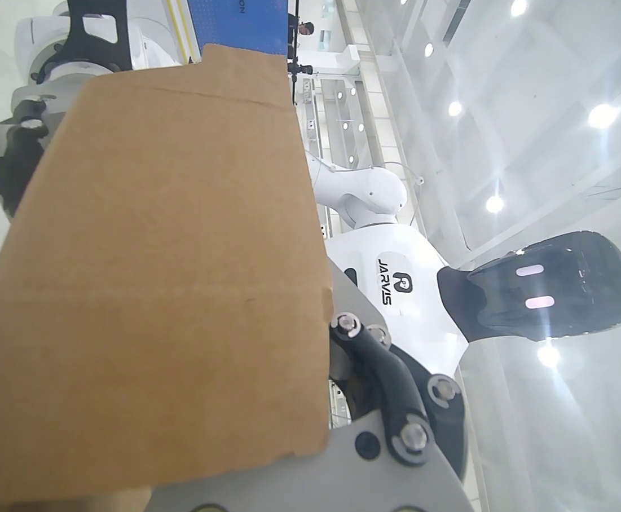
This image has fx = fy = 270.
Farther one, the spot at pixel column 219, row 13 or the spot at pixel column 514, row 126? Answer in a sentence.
It's the spot at pixel column 514, row 126.

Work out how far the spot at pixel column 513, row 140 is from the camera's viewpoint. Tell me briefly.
About 3.96 metres.

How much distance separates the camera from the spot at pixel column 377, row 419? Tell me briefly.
Looks like 0.06 metres.

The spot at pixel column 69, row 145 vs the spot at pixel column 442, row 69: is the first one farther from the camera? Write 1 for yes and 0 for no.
0

